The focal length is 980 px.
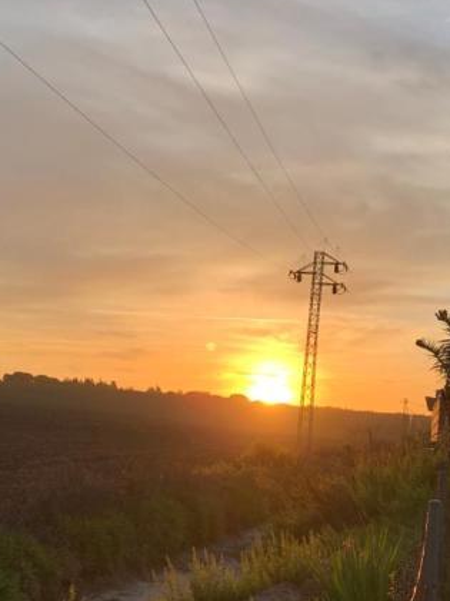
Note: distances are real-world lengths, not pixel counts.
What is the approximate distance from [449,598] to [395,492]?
4.83m

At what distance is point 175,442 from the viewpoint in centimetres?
4866

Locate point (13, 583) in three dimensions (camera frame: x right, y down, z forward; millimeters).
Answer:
(-2783, 3719, 12706)

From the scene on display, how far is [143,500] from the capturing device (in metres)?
18.5

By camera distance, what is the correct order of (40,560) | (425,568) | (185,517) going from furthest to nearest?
(185,517), (40,560), (425,568)

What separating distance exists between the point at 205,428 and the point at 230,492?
54.5m

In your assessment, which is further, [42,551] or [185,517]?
[185,517]

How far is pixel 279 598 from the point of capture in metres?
10.7

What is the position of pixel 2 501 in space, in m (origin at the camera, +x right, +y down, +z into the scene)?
(-3.60, 3.26, 15.71)

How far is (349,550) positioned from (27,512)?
7.13 m

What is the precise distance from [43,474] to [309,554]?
1309cm

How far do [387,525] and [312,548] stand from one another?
1.18 meters

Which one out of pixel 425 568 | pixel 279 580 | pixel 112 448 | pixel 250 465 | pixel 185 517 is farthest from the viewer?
pixel 112 448

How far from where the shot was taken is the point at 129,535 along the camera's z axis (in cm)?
1679

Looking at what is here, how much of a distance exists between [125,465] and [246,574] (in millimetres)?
12949

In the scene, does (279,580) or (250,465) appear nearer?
(279,580)

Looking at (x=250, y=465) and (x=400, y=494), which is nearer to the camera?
(x=400, y=494)

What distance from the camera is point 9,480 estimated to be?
22.5m

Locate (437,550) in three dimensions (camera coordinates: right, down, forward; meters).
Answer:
(1.38, 1.62, 6.28)

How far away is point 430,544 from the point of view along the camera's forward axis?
20.2ft

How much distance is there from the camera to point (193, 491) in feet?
68.4

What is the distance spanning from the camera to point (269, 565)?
12.0m

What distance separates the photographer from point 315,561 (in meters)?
10.9
